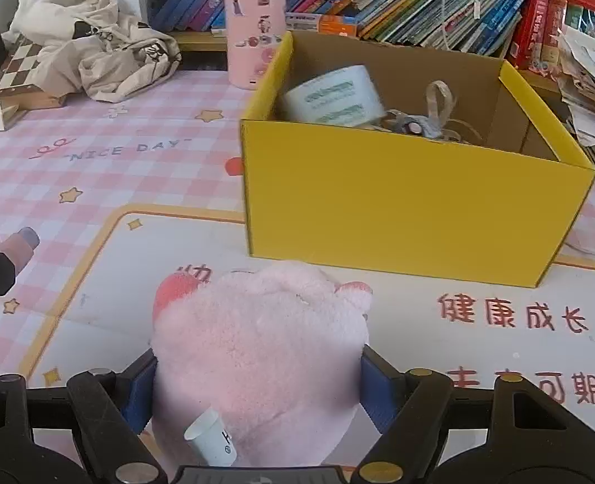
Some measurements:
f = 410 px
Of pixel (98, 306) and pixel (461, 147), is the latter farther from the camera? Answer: No.
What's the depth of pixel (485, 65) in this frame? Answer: About 38.2 cm.
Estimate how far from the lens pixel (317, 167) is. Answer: About 25.6 cm.
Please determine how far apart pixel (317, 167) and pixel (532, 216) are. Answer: About 15.3 cm.
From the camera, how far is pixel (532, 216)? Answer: About 25.5 cm.
